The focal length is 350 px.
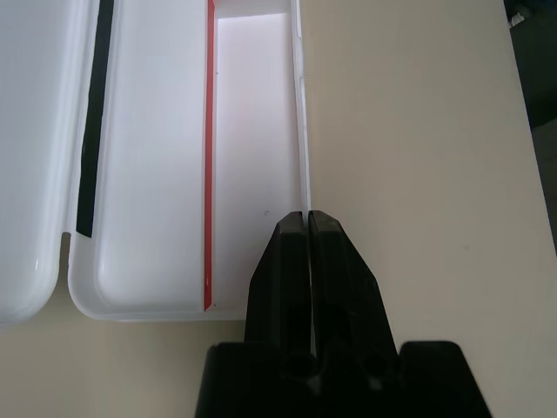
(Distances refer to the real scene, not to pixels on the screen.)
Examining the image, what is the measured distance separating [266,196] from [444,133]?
8.3 cm

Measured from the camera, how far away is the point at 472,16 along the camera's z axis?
160mm

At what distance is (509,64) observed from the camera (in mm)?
153

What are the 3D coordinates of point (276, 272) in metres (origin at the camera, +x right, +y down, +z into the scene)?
(-0.001, 0.016, 0.091)

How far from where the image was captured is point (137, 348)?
148 millimetres

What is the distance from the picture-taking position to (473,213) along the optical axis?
14.1cm

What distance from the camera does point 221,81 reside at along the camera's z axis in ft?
0.536

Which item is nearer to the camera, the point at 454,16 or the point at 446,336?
the point at 446,336

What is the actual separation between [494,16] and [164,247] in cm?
18.5

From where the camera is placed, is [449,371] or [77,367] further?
[77,367]

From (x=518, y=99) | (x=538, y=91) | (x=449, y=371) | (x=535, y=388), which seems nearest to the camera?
(x=449, y=371)

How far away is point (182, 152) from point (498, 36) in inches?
6.09

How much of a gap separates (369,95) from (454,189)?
57mm

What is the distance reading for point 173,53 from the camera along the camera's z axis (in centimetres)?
16.4

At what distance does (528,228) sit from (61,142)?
20.6 cm

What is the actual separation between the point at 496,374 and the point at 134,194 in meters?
0.164

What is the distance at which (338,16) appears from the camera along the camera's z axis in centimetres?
16.8

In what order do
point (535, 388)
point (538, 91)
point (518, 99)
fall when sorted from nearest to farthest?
point (535, 388)
point (518, 99)
point (538, 91)

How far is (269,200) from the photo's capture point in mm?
148

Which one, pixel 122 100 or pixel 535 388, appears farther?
pixel 122 100

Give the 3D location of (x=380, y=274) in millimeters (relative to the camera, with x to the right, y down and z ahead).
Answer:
(42, 26, 140)

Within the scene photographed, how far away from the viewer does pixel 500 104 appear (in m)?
0.149

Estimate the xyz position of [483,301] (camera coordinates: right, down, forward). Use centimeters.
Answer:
(8.1, 3.6, 13.3)
